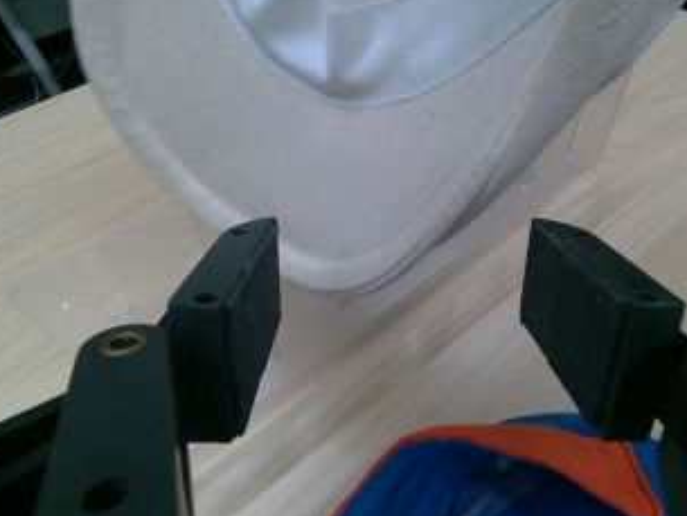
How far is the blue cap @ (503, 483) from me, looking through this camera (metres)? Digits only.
0.160
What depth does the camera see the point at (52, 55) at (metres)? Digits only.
1.618
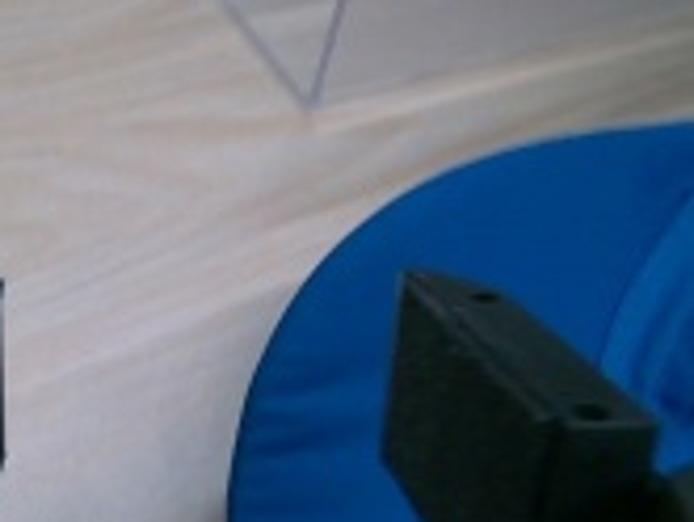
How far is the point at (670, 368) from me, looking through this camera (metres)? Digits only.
0.184
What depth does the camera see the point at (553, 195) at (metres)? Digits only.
0.178
